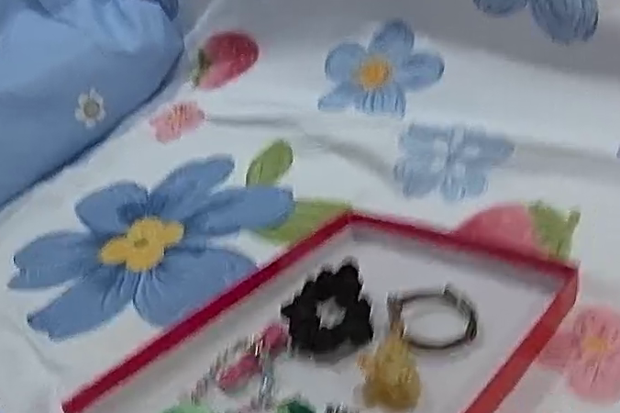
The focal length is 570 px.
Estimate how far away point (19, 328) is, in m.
0.443
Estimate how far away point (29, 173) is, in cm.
67.4
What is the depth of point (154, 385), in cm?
37.7
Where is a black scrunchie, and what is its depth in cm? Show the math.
Pixel: (332, 287)
Edges: (288, 326), (367, 299)
Apparent span = √((367 − 288)² + (326 − 299)²) = 83 px
True span ≈ 5.6 cm
Depth = focal length × true span ÷ apparent span = 570 × 5.6 ÷ 83 = 38.5 cm
